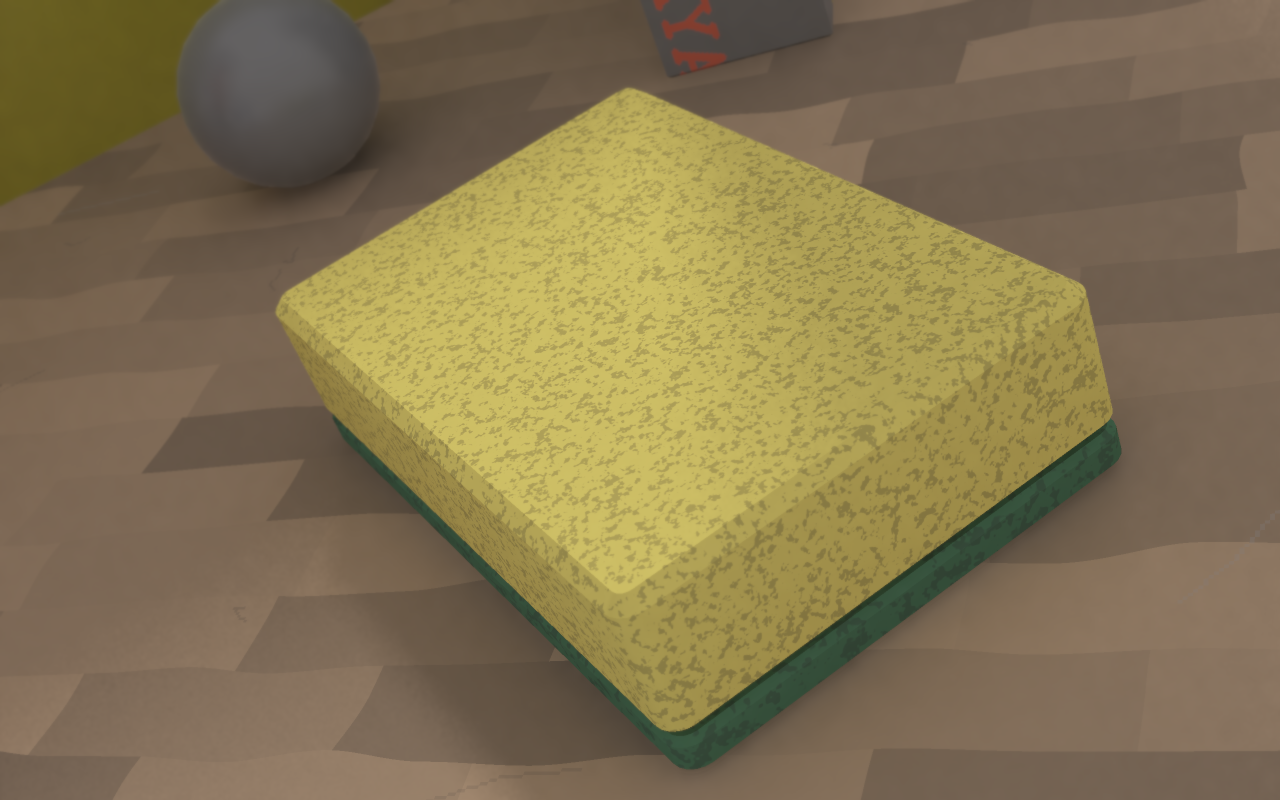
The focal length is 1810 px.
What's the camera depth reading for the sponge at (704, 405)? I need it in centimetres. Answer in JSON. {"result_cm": 23.2}
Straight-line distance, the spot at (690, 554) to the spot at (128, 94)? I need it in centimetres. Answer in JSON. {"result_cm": 28.9}
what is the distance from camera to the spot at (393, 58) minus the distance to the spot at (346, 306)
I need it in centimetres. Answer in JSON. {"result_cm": 15.5}
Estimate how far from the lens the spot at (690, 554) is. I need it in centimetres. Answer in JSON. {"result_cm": 21.0}
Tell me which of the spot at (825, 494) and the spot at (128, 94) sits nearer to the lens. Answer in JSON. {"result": "spot at (825, 494)"}
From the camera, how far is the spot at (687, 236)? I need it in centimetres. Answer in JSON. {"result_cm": 26.7}
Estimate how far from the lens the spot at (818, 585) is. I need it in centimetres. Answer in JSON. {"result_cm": 22.1}
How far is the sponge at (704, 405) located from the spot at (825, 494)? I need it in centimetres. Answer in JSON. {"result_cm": 2.4}
